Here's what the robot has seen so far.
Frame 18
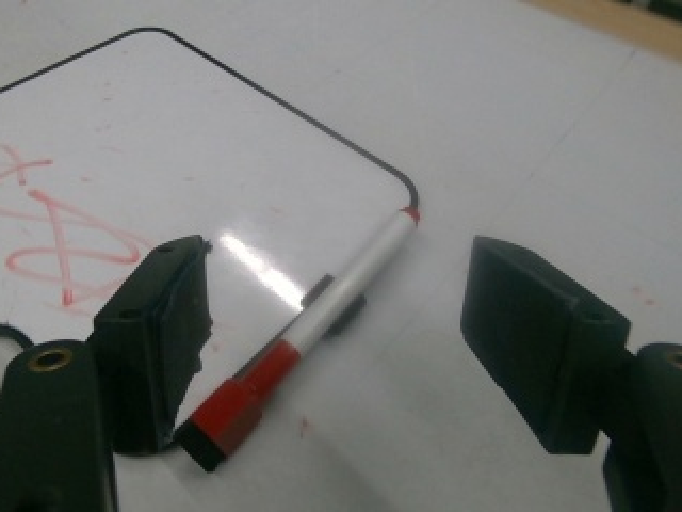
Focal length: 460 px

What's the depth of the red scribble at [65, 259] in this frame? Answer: From the lens, the red scribble at [65, 259] is about 17.1 centimeters away.
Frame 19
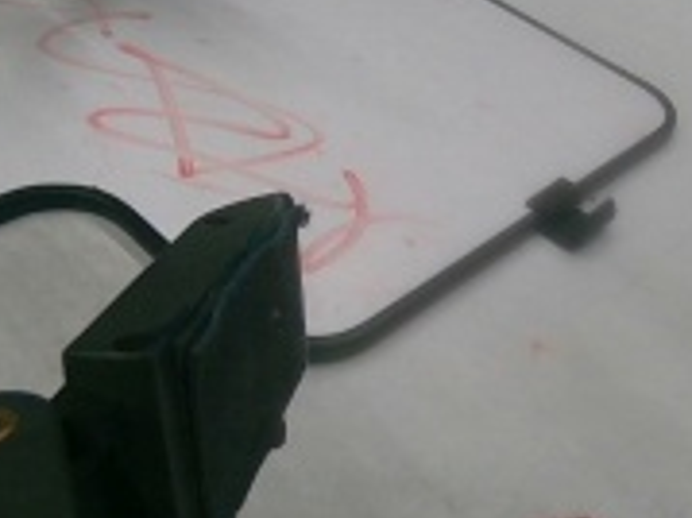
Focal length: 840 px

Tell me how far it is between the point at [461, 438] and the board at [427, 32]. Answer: The actual distance between the point at [461, 438] and the board at [427, 32] is close to 15.4 centimeters.
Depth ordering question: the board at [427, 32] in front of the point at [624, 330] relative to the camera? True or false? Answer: false
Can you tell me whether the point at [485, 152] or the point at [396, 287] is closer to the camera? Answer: Weighing the point at [485, 152] against the point at [396, 287] for camera distance, the nearer is the point at [396, 287].
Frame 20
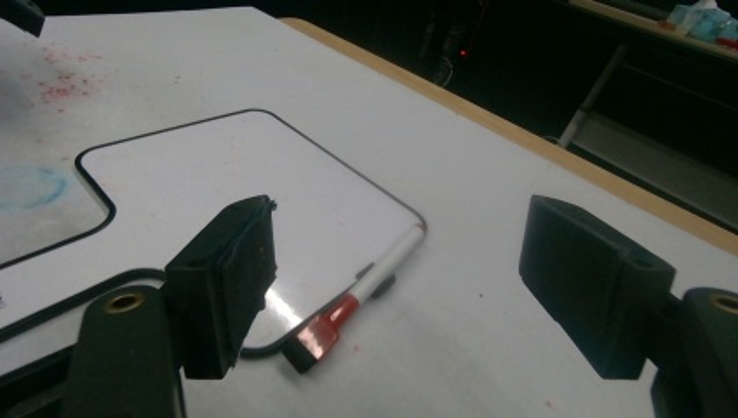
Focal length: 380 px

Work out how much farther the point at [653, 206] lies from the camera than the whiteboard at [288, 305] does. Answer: Relative to the camera, the point at [653, 206] is deeper than the whiteboard at [288, 305] by 19.8 centimeters.
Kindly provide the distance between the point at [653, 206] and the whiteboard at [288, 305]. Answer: The 3D distance between the point at [653, 206] and the whiteboard at [288, 305] comes to 40.0 centimeters.
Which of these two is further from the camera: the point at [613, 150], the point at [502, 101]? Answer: Checking the point at [613, 150] against the point at [502, 101], the farther from the camera turns out to be the point at [502, 101].
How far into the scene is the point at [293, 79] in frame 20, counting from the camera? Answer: Looking through the camera, the point at [293, 79] in frame 20 is about 42.7 centimeters away.
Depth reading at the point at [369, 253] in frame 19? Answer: The distance between the lens and the point at [369, 253] in frame 19 is 20.1 centimeters.
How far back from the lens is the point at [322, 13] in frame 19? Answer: Along the camera's viewing axis, the point at [322, 13] in frame 19 is 28.1 centimeters out.
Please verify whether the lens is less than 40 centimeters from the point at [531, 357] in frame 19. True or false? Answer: true
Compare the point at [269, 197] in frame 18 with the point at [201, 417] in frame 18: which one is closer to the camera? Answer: Weighing the point at [269, 197] in frame 18 against the point at [201, 417] in frame 18 for camera distance, the nearer is the point at [201, 417] in frame 18.
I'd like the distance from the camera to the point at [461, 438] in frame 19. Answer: From the lens, the point at [461, 438] in frame 19 is about 17.0 centimeters away.
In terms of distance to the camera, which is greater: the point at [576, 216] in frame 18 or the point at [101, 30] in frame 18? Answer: Seen from the camera, of the point at [576, 216] in frame 18 and the point at [101, 30] in frame 18 the further one is the point at [101, 30] in frame 18.
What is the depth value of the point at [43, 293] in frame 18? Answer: The z-distance from the camera to the point at [43, 293] in frame 18 is 16.2 centimeters.
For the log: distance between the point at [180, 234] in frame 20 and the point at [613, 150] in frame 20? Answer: Taking depth into account, the point at [180, 234] in frame 20 and the point at [613, 150] in frame 20 are 169.9 centimeters apart.
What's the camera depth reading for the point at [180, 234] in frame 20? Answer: The camera is separated from the point at [180, 234] in frame 20 by 22.0 centimeters.
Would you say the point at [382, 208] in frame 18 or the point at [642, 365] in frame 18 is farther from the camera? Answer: When the point at [382, 208] in frame 18 and the point at [642, 365] in frame 18 are compared by camera distance, the farther is the point at [382, 208] in frame 18.
